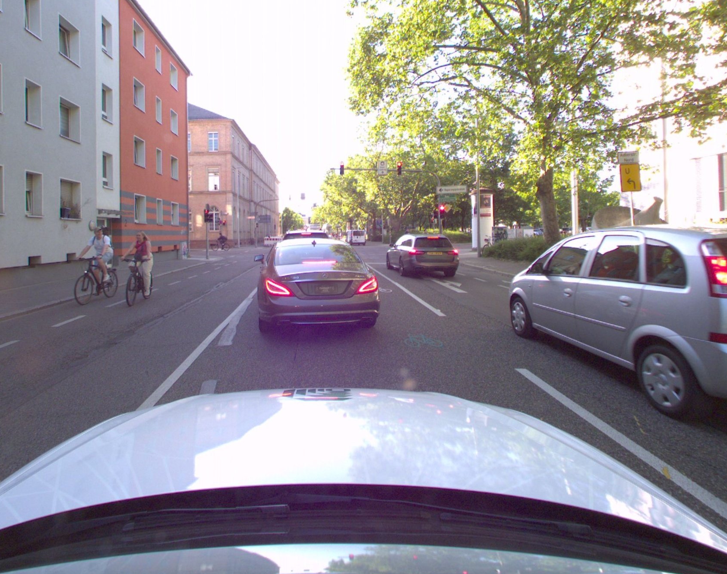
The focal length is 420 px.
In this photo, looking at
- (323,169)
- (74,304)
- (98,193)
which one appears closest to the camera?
(74,304)

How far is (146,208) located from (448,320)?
57.7 ft

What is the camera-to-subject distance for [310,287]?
581 cm

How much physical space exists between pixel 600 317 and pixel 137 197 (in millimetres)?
20139

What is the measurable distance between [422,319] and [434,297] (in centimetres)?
258

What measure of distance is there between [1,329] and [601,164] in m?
20.9

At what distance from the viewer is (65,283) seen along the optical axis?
12.4 meters

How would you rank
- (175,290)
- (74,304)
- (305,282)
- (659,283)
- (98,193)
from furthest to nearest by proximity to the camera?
1. (98,193)
2. (175,290)
3. (74,304)
4. (305,282)
5. (659,283)

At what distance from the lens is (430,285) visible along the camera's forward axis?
40.6 ft

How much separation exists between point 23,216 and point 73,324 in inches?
252

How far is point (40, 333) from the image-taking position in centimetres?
645

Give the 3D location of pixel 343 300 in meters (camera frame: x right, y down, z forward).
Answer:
(-0.32, 0.16, 5.84)

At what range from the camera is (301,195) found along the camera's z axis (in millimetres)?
46683

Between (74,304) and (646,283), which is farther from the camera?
(74,304)

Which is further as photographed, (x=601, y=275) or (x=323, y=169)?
(x=323, y=169)

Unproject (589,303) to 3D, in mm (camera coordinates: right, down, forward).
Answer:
(2351, 136, 4890)

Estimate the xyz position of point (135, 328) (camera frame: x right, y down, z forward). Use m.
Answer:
(-3.95, 0.71, 6.90)

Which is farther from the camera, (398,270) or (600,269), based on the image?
(398,270)

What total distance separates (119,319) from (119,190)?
1180cm

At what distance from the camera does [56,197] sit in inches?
481

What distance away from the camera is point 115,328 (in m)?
6.89

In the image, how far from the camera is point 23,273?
1124cm

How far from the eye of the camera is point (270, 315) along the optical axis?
18.6 ft
